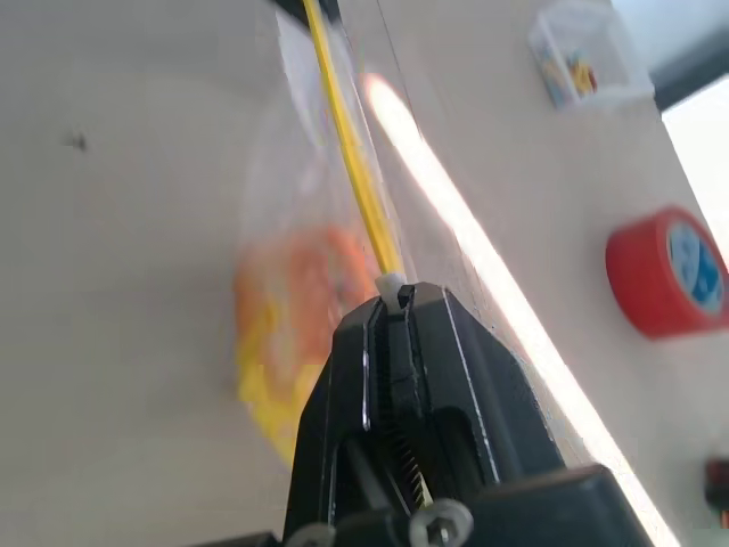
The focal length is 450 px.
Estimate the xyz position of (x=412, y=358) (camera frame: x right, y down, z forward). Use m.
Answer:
(0.009, 0.013, 0.070)

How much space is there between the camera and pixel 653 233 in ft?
1.27

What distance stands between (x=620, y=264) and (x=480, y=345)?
1.318 feet

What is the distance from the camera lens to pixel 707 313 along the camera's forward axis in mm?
379

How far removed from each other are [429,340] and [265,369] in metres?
0.14

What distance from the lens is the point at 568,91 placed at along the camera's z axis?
0.43 meters

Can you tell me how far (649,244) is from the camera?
38.5 centimetres

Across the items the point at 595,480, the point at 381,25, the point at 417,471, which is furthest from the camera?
the point at 381,25

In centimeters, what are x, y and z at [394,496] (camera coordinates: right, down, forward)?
(0.5, 3.2, 6.5)

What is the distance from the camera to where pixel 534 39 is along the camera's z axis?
17.83 inches

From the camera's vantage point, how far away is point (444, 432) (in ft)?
0.20

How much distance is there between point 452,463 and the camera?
0.06 m

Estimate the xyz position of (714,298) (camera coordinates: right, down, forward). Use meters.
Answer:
(0.313, 0.022, 0.390)

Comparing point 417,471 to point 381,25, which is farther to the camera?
point 381,25

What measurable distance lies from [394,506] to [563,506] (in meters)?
0.03

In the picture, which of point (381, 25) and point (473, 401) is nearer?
point (473, 401)

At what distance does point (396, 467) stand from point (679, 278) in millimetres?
412

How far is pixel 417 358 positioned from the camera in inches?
2.71

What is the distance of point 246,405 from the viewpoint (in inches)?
8.30

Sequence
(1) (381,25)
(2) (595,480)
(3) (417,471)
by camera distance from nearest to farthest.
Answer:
(2) (595,480)
(3) (417,471)
(1) (381,25)

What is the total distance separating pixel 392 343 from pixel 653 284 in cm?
39.3
